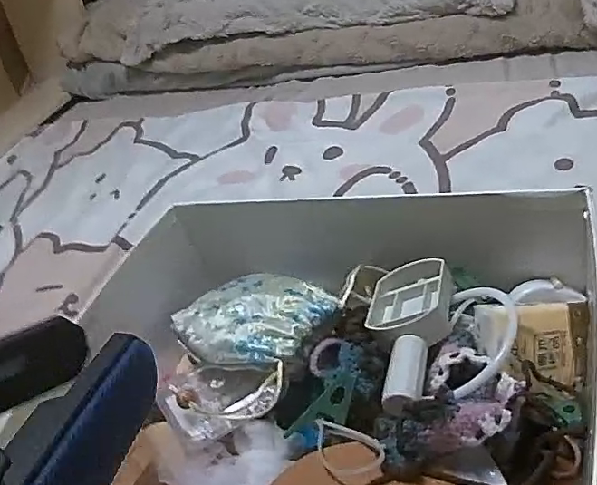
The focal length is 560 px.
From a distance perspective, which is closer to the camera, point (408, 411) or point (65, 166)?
point (408, 411)

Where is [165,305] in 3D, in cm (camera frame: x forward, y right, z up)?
(42.6, -10.4, -4.9)

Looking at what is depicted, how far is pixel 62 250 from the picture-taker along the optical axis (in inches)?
25.33

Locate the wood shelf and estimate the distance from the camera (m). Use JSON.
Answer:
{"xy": [28, 27], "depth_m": 1.112}

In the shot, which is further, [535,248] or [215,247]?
[215,247]

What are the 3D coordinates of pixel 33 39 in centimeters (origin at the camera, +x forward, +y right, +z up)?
(112.8, -62.9, 43.9)

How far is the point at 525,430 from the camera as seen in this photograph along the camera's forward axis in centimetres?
24.7

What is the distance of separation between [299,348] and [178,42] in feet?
2.369

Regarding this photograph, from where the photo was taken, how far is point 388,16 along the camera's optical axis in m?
0.769

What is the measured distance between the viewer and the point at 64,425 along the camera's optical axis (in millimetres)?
86

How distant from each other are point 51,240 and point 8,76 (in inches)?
29.04

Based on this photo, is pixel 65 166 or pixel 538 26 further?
pixel 65 166

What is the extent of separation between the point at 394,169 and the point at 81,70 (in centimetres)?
73.1

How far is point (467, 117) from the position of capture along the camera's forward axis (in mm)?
604

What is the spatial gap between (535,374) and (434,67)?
0.595 meters

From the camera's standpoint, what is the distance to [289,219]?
0.397 m

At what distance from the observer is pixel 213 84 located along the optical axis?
897 millimetres

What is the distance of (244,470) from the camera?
27.6 cm
